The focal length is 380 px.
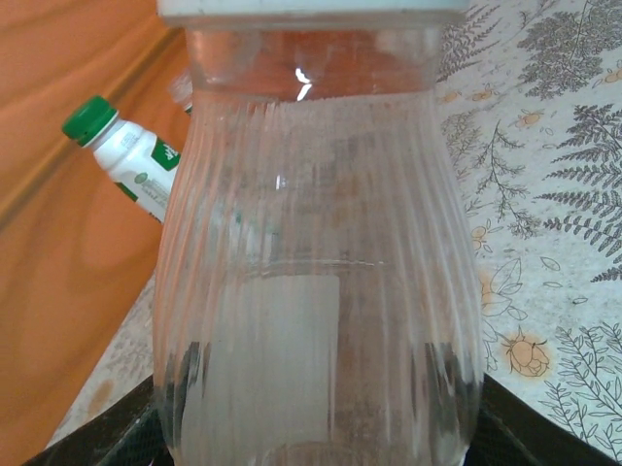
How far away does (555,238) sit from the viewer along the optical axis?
0.215 meters

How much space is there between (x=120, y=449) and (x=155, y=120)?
2.126 ft

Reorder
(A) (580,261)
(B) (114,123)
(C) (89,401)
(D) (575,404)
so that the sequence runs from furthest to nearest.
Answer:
(C) (89,401) → (B) (114,123) → (A) (580,261) → (D) (575,404)

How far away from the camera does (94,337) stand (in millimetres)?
523

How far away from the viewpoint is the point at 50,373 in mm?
481

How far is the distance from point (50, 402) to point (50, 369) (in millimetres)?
41

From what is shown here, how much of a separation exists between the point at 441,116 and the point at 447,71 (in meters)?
0.075

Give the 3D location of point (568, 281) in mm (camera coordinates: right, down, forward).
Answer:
(135, 26, 197)

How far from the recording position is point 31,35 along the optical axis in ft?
1.629

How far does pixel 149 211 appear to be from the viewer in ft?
1.066

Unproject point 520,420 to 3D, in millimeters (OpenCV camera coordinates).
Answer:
(33, 30, 59)

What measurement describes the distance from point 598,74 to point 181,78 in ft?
1.186

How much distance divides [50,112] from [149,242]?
222 millimetres

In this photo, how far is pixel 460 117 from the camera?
33.2 cm

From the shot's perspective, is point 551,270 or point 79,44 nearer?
point 551,270

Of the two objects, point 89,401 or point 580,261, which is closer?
point 580,261

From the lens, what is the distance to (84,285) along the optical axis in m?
0.520

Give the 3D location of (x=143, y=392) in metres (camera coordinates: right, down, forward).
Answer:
(-0.029, 0.028, 0.066)

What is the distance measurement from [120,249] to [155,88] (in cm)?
27.1

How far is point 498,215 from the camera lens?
24.8 centimetres

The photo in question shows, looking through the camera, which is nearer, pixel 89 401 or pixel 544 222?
pixel 544 222

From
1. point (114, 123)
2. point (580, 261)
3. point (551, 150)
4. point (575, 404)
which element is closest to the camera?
point (575, 404)

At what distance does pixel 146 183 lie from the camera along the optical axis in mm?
307
